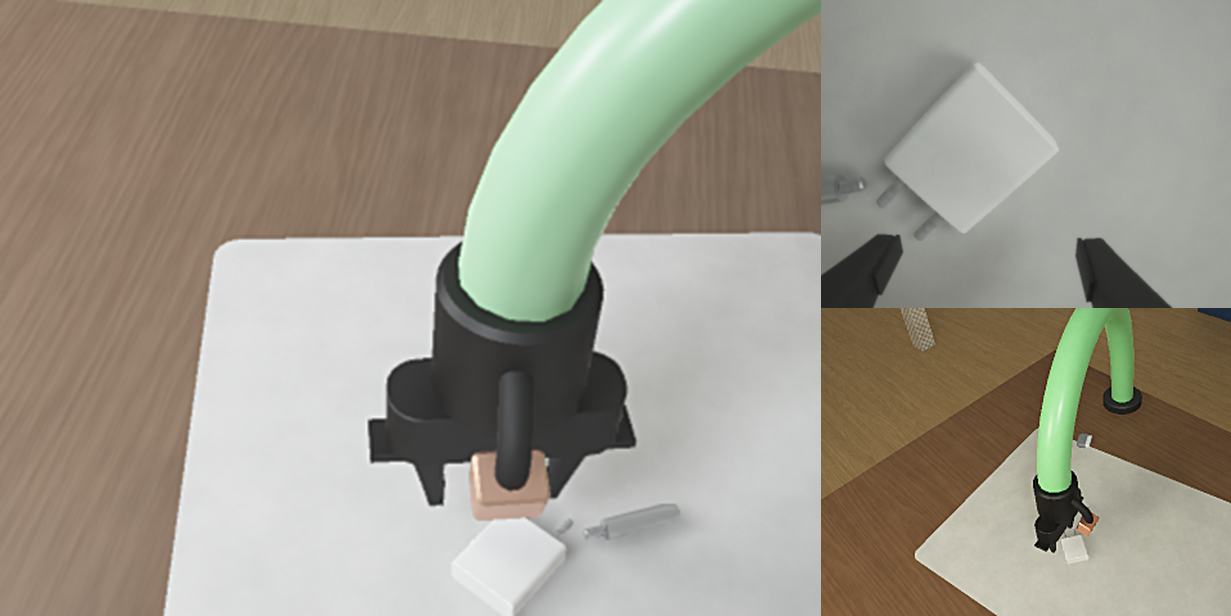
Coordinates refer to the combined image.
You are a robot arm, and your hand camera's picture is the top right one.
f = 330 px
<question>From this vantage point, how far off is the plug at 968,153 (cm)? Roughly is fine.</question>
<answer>10 cm</answer>
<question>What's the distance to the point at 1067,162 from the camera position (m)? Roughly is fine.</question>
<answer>0.12 m</answer>
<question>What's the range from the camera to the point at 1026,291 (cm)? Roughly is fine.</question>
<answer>14 cm</answer>
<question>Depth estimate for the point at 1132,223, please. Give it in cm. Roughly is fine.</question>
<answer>13 cm</answer>
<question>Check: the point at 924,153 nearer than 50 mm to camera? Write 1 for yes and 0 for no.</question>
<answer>0</answer>
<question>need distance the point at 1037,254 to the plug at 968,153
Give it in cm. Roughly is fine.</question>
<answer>6 cm</answer>
